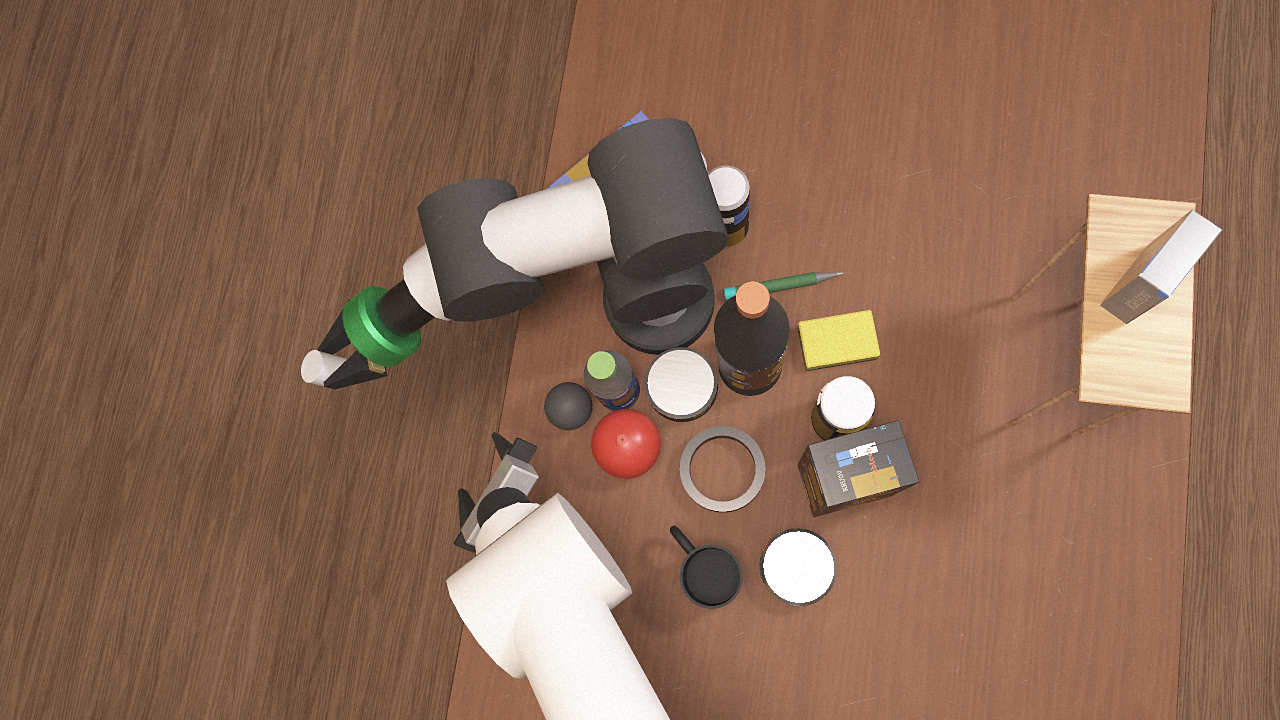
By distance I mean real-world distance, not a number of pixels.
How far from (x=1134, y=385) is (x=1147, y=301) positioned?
0.281ft

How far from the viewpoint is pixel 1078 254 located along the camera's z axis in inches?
46.39

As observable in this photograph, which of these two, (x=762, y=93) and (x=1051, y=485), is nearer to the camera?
(x=1051, y=485)

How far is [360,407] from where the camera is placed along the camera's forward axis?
192.5 cm

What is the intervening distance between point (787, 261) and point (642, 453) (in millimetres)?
301

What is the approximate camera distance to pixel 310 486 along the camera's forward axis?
190.3cm

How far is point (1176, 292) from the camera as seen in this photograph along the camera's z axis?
878 mm

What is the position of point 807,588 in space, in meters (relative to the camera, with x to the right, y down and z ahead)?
(0.184, 0.251, 1.098)

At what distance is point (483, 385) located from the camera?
1.91 m

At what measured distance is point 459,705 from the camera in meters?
1.14

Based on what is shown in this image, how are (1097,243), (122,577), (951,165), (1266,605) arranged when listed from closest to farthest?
(1097,243)
(951,165)
(1266,605)
(122,577)

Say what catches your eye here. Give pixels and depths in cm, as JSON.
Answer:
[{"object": "box", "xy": [857, 468], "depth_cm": 96.4}, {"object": "bottle", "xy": [611, 380], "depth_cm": 107.1}]

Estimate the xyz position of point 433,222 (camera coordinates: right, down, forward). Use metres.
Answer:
(-0.199, -0.133, 0.962)

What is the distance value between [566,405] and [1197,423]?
1.24m

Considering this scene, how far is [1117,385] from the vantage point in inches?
34.11

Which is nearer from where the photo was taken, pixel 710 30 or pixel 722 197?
pixel 722 197

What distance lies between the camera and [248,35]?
2118mm

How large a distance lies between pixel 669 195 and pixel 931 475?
0.51m
